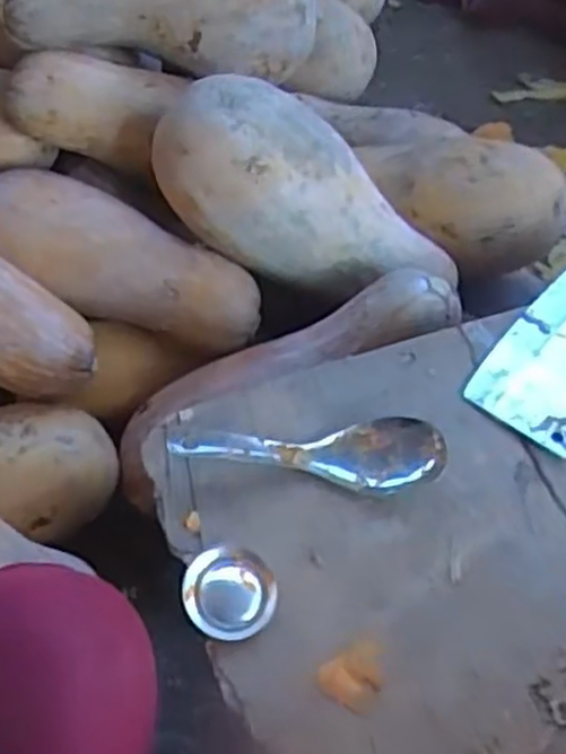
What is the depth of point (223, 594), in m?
0.55
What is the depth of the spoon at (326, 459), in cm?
58.6
